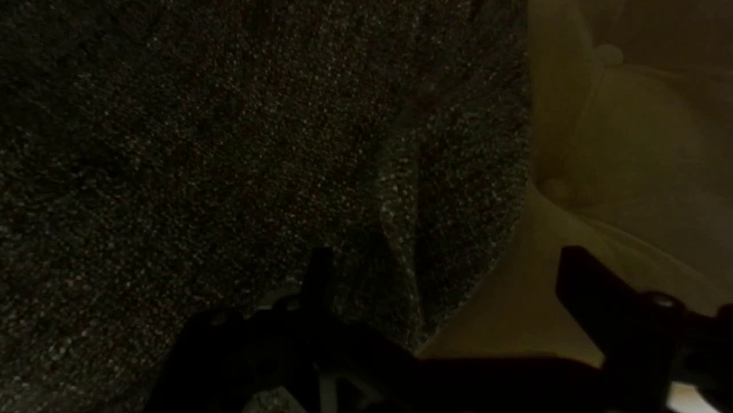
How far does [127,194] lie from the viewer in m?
0.178

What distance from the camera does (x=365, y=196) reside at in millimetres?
191

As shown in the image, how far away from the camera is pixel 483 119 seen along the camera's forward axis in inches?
7.14

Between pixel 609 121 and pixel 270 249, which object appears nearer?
pixel 270 249

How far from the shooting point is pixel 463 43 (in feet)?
0.670

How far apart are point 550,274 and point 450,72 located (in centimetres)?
10.8

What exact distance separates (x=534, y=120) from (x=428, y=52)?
0.090m

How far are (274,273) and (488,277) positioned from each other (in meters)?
0.098

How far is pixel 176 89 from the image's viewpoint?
0.687 feet

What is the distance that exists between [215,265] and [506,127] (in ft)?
0.449

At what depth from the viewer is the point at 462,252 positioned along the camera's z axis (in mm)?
168

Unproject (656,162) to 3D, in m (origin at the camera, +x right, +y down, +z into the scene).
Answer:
(0.162, -0.026, 0.237)

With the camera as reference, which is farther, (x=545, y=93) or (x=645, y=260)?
(x=545, y=93)

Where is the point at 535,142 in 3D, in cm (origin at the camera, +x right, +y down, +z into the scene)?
(9.9, -3.9, 24.9)

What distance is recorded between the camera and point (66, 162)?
0.578 ft

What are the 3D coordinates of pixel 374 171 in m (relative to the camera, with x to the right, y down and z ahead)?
(0.003, -0.017, 0.195)

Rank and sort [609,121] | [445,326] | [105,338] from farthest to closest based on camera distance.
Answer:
[609,121]
[445,326]
[105,338]

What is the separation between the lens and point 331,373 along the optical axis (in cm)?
9.4

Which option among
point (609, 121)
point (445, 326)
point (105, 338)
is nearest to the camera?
point (105, 338)

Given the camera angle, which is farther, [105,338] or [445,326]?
[445,326]

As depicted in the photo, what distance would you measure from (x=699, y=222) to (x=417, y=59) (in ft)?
0.549

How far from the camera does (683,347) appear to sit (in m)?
0.103

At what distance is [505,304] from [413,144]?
0.288ft
